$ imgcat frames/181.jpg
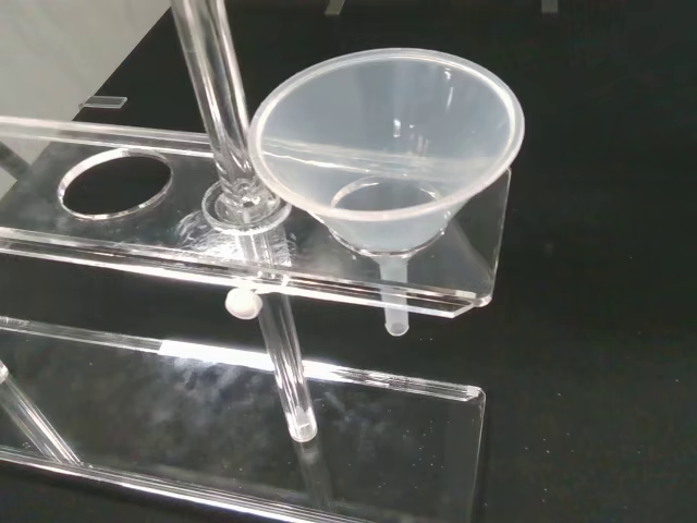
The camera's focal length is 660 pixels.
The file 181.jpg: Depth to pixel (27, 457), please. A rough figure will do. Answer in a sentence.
That's 39 cm.
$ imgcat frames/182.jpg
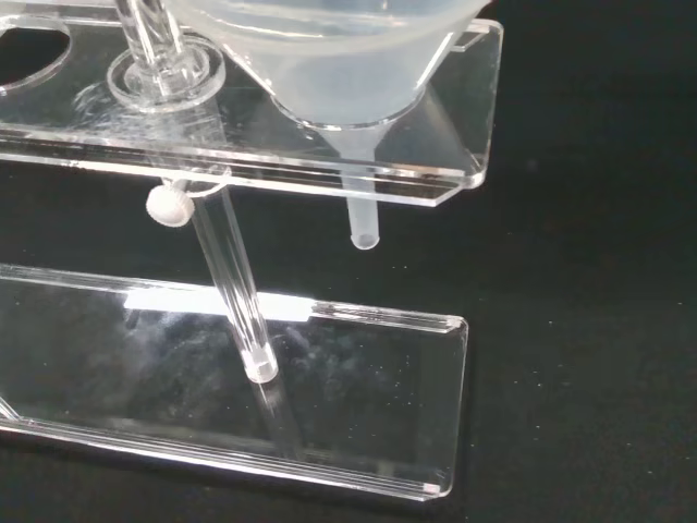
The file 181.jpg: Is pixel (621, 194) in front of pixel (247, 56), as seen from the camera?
Yes
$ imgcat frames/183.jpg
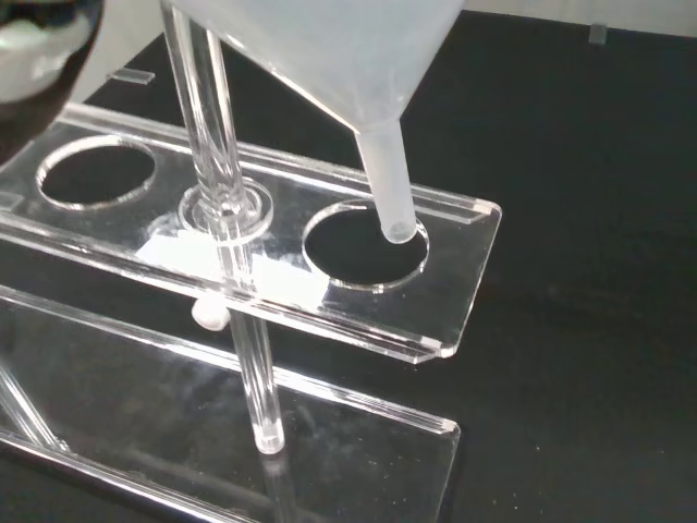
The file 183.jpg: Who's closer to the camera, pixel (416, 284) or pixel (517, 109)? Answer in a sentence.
I'd say pixel (416, 284).
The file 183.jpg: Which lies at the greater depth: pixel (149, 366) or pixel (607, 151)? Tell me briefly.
Pixel (607, 151), I'd say.
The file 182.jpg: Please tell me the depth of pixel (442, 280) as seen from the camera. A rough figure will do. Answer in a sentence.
Its depth is about 37 cm.
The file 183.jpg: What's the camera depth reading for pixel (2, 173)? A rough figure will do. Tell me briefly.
Looks like 26 cm.
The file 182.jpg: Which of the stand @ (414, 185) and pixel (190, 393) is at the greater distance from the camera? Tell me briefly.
Pixel (190, 393).
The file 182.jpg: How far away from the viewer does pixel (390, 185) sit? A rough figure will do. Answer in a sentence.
Its depth is about 17 cm.
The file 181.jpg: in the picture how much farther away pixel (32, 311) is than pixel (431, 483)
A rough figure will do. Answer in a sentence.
The gap is 12 cm.
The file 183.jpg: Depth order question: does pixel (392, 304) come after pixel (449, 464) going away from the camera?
No
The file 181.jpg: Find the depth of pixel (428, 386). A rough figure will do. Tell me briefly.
Looks like 40 cm.
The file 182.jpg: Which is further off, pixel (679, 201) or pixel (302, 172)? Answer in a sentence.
Pixel (679, 201), it's more distant.
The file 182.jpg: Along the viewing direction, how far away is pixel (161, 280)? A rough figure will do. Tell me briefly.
Maybe 38 cm.
